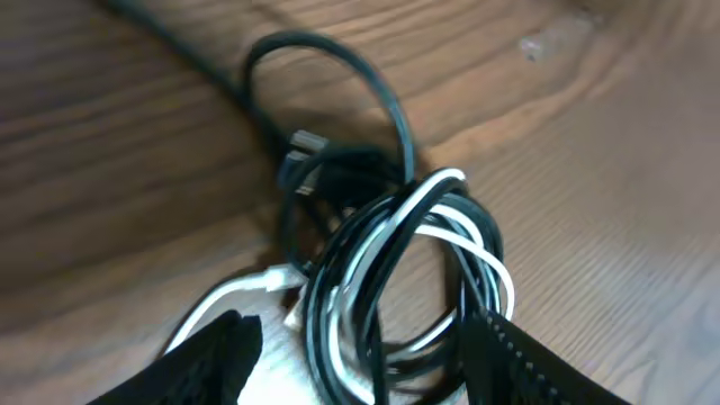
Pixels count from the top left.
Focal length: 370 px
line length the coil located at 387,253 to point 587,84 = 19.3 cm.
distance from camera to the coil located at 387,253 = 13.0 cm.
point 548,66 distance to camera = 21.7 cm.
point 677,369 observed depth = 26.0 cm.
which nearer point 587,84 vs point 531,389 = Point 531,389.
d(point 548,66, point 624,60) = 7.9 cm.
